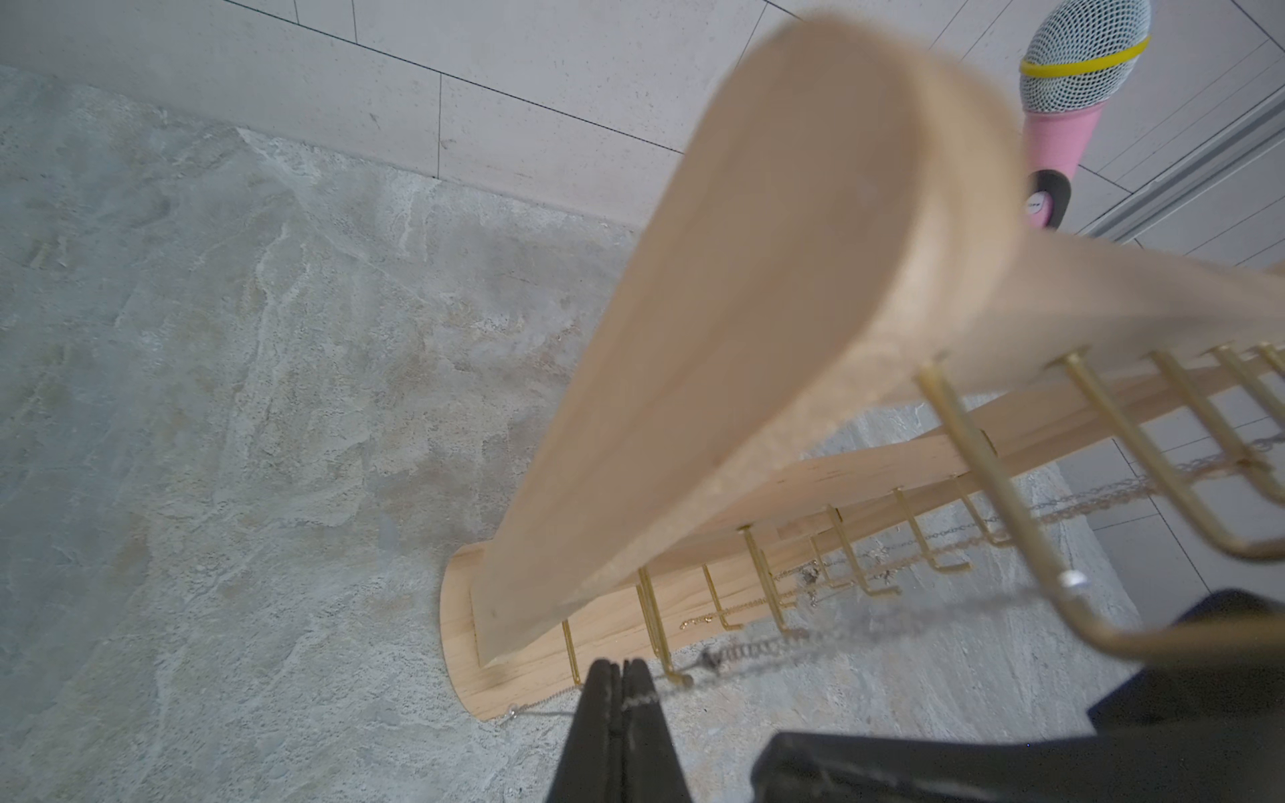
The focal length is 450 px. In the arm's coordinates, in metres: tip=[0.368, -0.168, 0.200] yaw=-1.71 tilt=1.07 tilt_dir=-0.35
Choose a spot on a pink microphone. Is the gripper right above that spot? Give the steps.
Pink microphone: at (1091, 40)
Going straight down, the gripper lands at: (500, 704)
Error right in the picture ≈ 0.223 m
Error up in the picture ≈ 0.271 m
Picture right, in the arm's axes = (cos(yaw), sin(yaw)) = (cos(-1.71), sin(-1.71)) = (-0.139, -0.990)
Picture up, in the arm's axes = (-sin(yaw), cos(yaw)) = (0.990, -0.139)
Move = error right × picture right + error up × picture up = 0.223 × (-0.139, -0.990) + 0.271 × (0.990, -0.139) = (0.237, -0.258) m
Goal = tip + move = (0.368, -0.168) + (0.237, -0.258) = (0.605, -0.426) m
Distance to move = √(0.237² + (-0.258)²) = 0.350 m
Lined up (within 0.02 m)? 0.350 ≥ 0.02, so no
